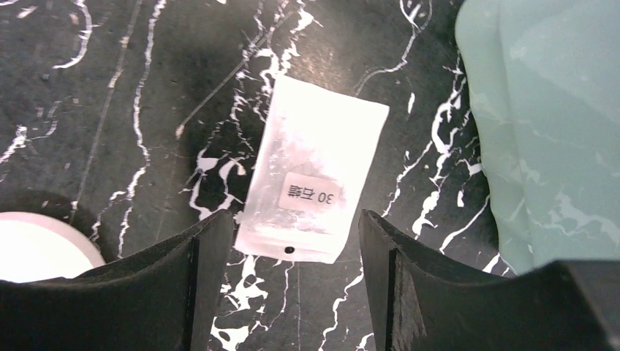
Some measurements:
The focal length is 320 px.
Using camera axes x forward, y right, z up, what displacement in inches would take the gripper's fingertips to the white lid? -0.1, -4.5, -0.7
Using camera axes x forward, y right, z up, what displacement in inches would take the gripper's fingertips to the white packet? 0.4, 0.6, 1.7
